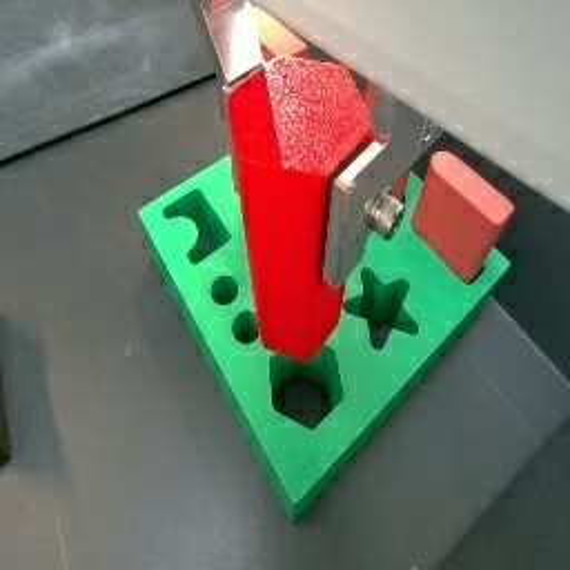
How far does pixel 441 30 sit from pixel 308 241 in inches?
2.82

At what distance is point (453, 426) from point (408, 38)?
266 mm

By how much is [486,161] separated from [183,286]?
279 millimetres

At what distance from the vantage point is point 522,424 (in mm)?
277

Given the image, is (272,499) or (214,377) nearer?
(272,499)

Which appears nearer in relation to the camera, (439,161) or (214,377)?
(439,161)

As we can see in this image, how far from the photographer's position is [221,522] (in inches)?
9.66

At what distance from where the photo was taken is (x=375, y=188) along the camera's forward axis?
0.363ft

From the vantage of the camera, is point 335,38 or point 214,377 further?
point 214,377

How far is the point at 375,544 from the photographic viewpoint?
0.785 feet

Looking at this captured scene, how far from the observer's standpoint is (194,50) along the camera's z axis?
0.487m

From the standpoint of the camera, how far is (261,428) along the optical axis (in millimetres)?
224

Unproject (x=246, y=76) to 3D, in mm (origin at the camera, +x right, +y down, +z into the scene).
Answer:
(-12, -57, 127)

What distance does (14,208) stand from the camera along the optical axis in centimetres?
38.5

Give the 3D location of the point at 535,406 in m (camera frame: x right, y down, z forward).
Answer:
(0.211, 0.075, 0.283)

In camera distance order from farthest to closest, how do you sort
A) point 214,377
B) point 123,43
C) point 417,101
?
1. point 123,43
2. point 214,377
3. point 417,101

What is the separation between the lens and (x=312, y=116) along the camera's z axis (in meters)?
0.117

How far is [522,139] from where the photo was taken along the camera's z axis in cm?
6.3

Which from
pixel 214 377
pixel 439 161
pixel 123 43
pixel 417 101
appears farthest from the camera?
pixel 123 43

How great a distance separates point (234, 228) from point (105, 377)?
14.6cm

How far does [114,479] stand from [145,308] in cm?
11.5

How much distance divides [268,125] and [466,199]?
19.1 cm

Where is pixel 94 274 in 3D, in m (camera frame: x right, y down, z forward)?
(-0.183, -0.007, 0.343)
